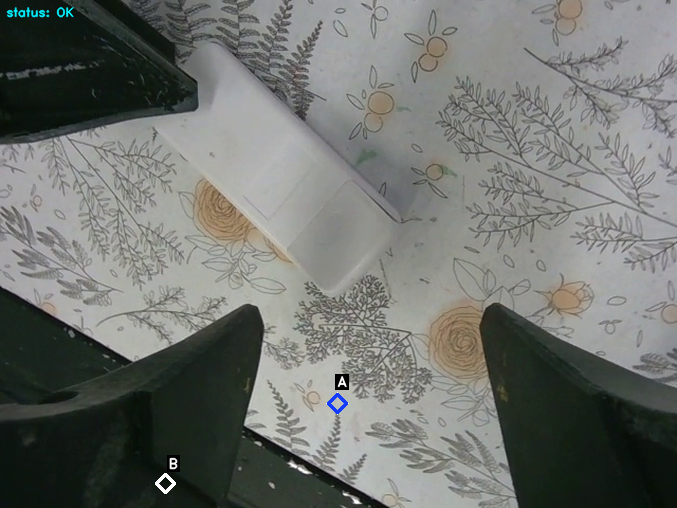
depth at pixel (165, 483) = 3.3 inches
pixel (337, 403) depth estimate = 10.0 inches
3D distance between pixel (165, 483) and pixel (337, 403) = 7.0 inches
